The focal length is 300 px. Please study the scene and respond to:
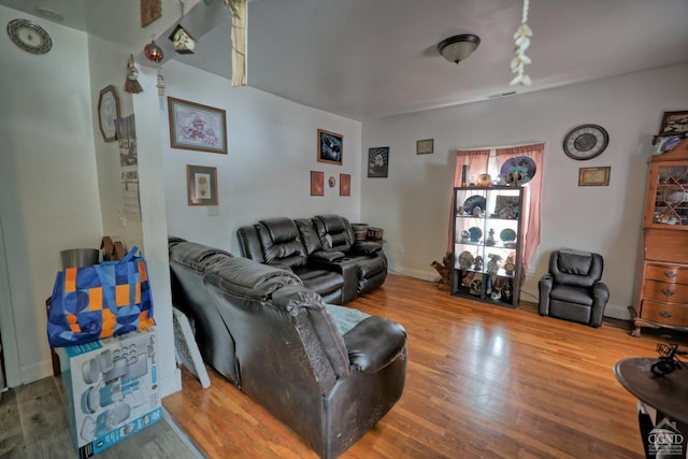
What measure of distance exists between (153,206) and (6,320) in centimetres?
135

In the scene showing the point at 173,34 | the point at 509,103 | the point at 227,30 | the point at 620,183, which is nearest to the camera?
the point at 173,34

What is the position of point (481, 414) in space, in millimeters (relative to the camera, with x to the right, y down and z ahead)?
(866, 1168, 1869)

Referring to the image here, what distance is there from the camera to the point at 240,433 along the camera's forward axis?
1.70 meters

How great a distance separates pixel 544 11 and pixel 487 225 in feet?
7.87

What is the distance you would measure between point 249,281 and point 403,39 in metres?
2.14

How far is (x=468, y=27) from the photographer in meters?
2.11

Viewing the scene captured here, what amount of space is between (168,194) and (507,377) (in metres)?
3.33

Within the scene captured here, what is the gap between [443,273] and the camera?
13.9 feet

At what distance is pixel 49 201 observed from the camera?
6.92 feet

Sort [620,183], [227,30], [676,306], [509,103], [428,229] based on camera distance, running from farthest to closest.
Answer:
[428,229] > [509,103] > [620,183] > [676,306] > [227,30]

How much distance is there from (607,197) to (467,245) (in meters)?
1.56

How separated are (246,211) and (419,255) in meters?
2.74

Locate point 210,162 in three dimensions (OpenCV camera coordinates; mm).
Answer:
(-1431, -713, 3162)

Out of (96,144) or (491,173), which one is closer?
(96,144)

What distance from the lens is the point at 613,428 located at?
1764 millimetres

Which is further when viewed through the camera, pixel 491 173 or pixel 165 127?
pixel 491 173

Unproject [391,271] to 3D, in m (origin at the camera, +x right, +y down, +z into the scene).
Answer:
(0.83, 0.72, 5.10)

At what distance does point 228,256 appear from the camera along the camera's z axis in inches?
72.6

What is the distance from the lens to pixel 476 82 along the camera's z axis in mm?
3197

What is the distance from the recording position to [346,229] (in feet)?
15.2

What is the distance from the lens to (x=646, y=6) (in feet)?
6.18

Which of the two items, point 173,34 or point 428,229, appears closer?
point 173,34
